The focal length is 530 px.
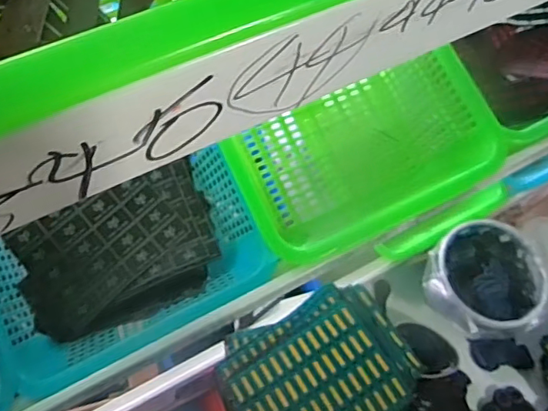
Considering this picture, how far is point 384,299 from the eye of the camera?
989 millimetres

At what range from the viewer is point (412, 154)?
678 millimetres

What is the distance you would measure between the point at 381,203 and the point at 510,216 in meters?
0.957

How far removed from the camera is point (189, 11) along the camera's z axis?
0.140 metres

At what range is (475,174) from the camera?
56.4 cm

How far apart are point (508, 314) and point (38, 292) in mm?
685

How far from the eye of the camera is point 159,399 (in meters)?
1.081

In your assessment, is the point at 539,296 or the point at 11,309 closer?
the point at 11,309

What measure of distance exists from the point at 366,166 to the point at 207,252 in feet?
0.769

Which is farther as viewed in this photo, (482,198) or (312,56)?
(482,198)

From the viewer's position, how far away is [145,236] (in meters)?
0.596

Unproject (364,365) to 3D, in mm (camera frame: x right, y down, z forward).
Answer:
(112, 199, 723)

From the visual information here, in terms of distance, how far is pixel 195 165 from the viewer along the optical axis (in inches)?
24.74

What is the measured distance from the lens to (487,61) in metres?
0.641

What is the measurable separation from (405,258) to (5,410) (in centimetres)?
66.9

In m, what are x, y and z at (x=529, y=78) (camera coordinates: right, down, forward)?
(0.295, -0.150, 0.634)

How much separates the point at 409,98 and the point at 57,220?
0.450 m

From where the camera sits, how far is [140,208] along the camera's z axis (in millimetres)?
602

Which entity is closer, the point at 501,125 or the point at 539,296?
the point at 501,125

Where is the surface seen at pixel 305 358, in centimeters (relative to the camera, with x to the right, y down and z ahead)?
(3.8, 19.3, 72.1)

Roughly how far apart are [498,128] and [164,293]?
404mm

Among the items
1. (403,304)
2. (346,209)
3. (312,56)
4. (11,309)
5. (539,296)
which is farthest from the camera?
(403,304)

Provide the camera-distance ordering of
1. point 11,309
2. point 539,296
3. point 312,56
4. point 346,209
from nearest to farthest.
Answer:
point 312,56
point 11,309
point 346,209
point 539,296
